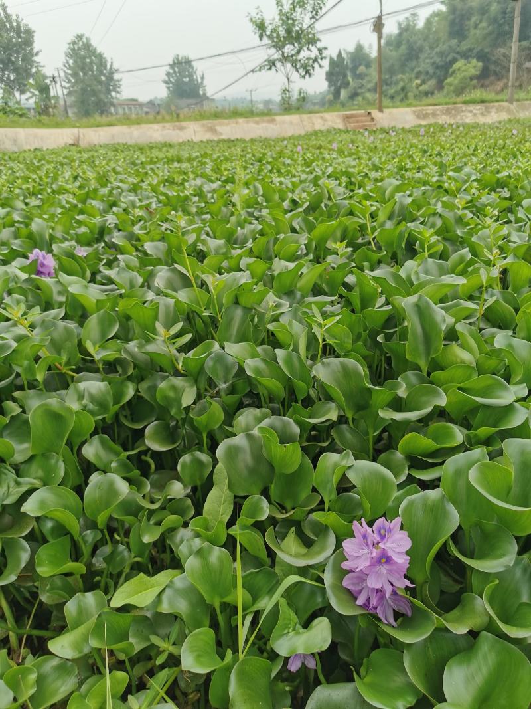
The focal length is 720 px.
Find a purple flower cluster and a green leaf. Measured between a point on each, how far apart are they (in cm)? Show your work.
Purple flower cluster: at (378, 568), depth ~ 90.2 cm
Green leaf: at (427, 529), depth ~ 90.4 cm
Gap across the image ~ 7.9 cm
Depth gap = 90.4 - 90.2 = 0.2 cm
Straight-line distance = sqrt(gap across the image**2 + depth gap**2) = sqrt(7.9**2 + 0.2**2) = 7.9 cm
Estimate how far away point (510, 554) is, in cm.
90.2
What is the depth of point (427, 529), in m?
0.904
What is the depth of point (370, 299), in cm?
94.2
